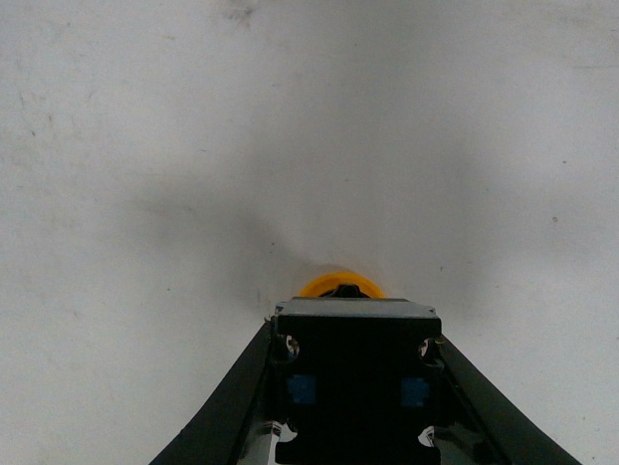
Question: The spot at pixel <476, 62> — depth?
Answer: Roughly 15.6 cm.

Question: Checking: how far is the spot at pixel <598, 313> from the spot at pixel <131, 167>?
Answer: Roughly 19.2 cm.

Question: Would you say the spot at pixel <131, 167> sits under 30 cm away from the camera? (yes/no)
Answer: Yes.

